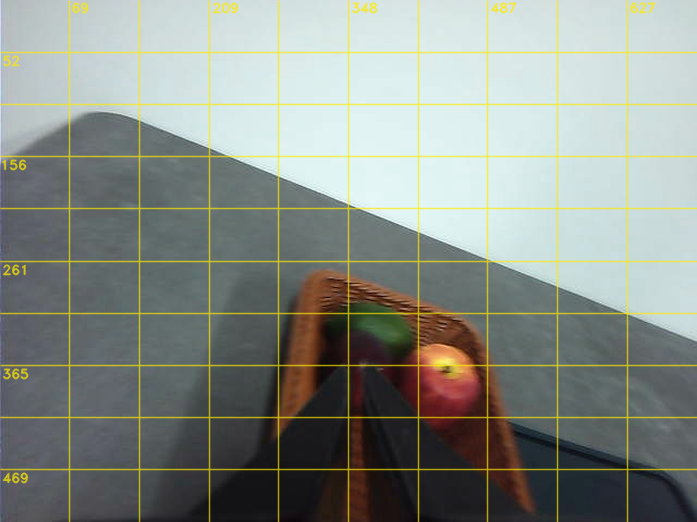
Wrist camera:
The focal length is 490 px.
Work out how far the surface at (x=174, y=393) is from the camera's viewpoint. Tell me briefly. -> That's 38.0 centimetres.
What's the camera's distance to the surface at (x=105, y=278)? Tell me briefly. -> Close to 44.3 centimetres.
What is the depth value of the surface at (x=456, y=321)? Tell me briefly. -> Somewhere near 51.4 centimetres.
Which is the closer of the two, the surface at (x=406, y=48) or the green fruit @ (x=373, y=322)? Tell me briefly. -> I'd say the green fruit @ (x=373, y=322).
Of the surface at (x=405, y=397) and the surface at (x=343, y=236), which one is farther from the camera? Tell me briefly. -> I think the surface at (x=343, y=236).
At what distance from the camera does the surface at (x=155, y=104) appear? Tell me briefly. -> It's 68.1 centimetres away.
